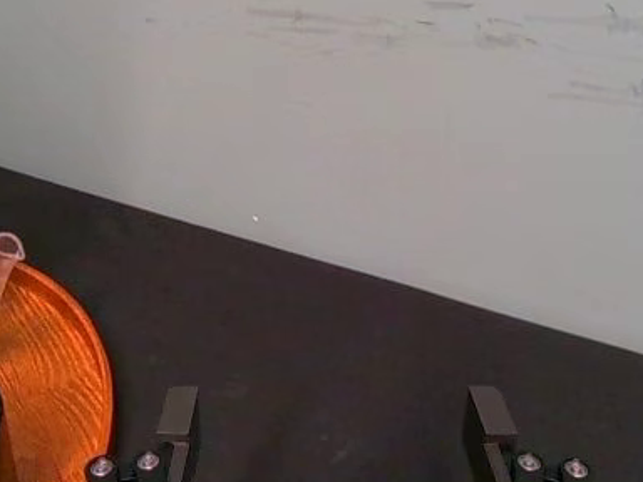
what is distance of point (573, 116) to the camera
~13.9 inches.
Would point (119, 474) be farther from the viewpoint than point (293, 5)? Yes or no?
No.
Could you work out the distance between point (44, 25) and point (573, 116)?
~14.6 inches.
At what distance from the camera does point (44, 25) appear?
~18.5 inches.
